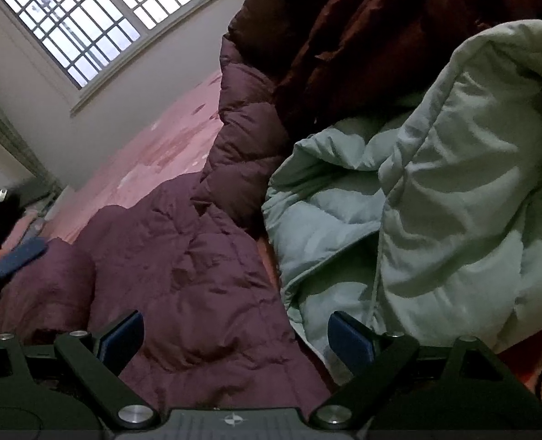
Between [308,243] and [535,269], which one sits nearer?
[535,269]

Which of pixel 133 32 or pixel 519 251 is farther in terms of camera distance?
pixel 133 32

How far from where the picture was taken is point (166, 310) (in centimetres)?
22.1

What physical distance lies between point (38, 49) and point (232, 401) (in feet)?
8.739

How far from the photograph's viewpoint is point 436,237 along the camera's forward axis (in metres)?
0.119

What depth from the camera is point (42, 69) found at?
1.857m

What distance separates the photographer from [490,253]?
108 millimetres

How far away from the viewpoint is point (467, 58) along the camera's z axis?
100 millimetres

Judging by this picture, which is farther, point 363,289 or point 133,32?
point 133,32

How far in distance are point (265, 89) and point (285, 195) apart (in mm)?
111

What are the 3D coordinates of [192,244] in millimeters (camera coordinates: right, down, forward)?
(-58, 18, 244)

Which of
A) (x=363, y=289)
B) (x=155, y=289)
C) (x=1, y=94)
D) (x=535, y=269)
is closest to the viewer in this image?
(x=535, y=269)

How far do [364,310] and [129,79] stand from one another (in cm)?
244.2

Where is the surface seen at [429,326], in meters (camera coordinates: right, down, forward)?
(0.063, 0.040, 0.117)

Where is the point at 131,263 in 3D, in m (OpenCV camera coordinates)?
(-0.148, 0.045, 0.335)

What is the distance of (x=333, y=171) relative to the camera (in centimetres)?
27.7

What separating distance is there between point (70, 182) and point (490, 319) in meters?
2.733

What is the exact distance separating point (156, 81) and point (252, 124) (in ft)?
7.310

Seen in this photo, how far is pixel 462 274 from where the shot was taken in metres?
0.111

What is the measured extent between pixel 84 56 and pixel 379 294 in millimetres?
2683

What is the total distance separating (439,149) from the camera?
0.371 feet

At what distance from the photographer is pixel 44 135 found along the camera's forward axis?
6.755ft

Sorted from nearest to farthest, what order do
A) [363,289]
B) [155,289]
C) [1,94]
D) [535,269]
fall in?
[535,269], [363,289], [155,289], [1,94]
